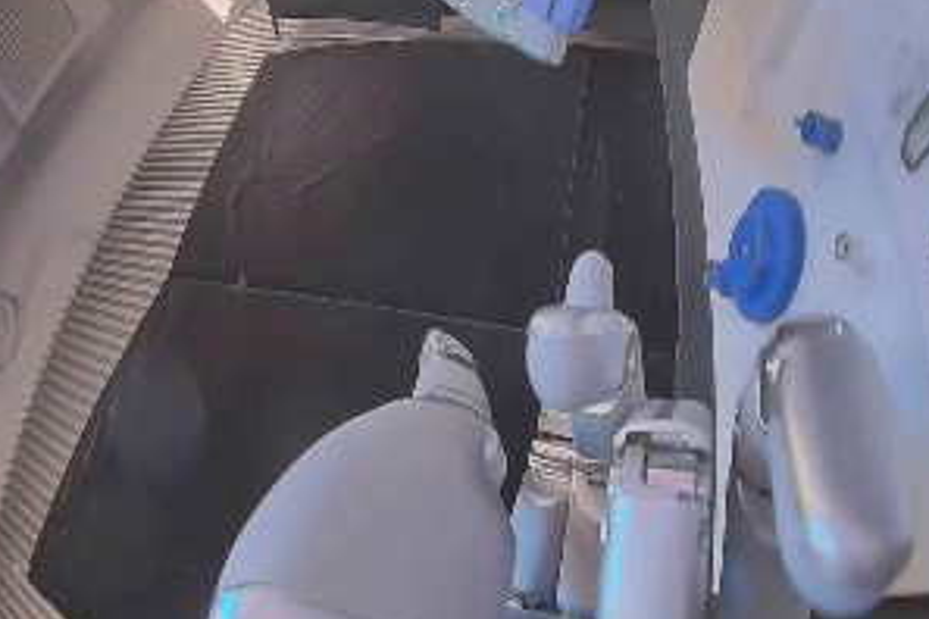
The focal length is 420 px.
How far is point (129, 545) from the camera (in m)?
0.699
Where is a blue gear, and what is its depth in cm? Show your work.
Pixel: (758, 251)
Edge pixels: (738, 309), (795, 202)
Size in pixels = sqrt((795 - 738)^2 + (309 - 202)^2) = 121 px
Actual size: about 5.8 cm
Distance = focal length * actual size / size in pixels = 420 * 5.8 / 121 = 20.1 cm
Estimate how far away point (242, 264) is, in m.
0.924
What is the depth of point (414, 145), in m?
0.985
